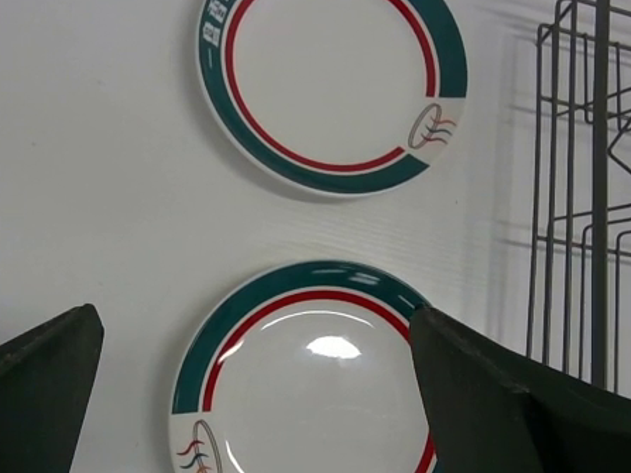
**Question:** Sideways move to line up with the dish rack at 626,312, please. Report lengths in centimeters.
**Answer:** right: 27.4

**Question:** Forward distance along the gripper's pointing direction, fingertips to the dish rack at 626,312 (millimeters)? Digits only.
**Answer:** 149

